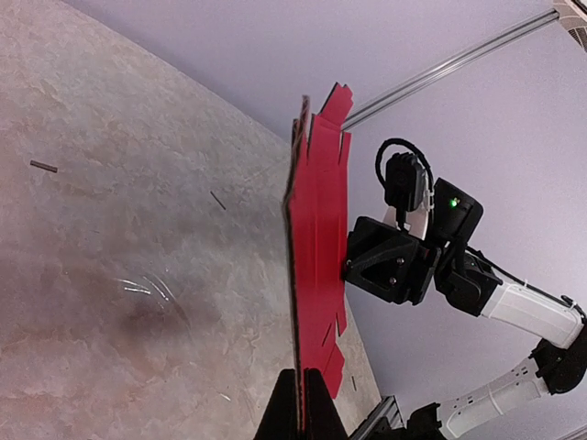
What is the distance between the camera and the spot at (535, 317), in inches? Answer: 13.4
Based on this photo, what's the distance between the spot at (141, 169) and the spot at (444, 340), in inches? Answer: 28.3
distance camera the spot at (81, 248)
I need it in inches. Answer: 9.9
Find the distance between the spot at (80, 359) and the camera. I need it in inches. Answer: 8.0
